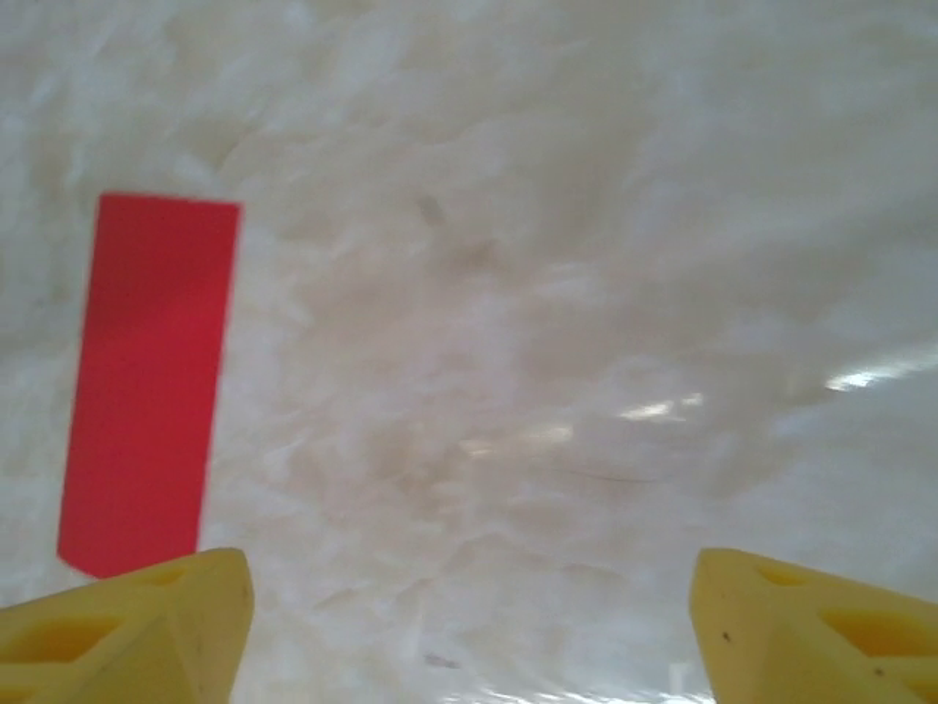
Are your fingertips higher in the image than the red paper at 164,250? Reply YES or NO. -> NO
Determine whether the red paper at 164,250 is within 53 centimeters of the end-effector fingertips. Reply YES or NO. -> YES
